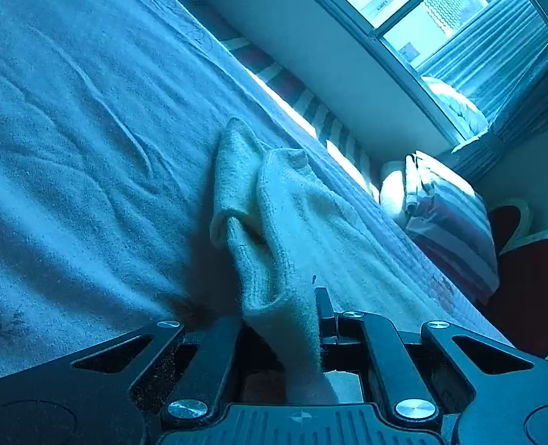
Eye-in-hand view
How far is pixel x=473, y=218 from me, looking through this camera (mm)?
1335 mm
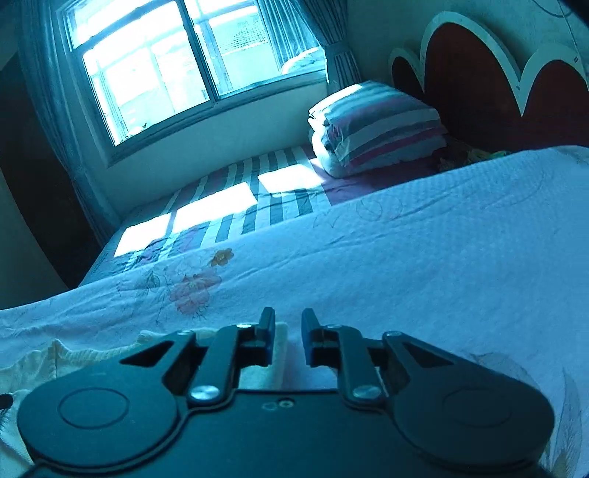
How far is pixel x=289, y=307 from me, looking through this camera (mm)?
202 mm
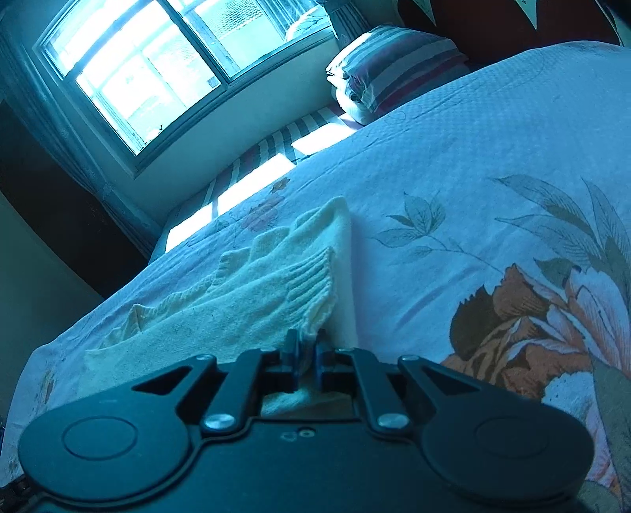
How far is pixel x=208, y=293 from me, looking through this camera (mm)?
263 mm
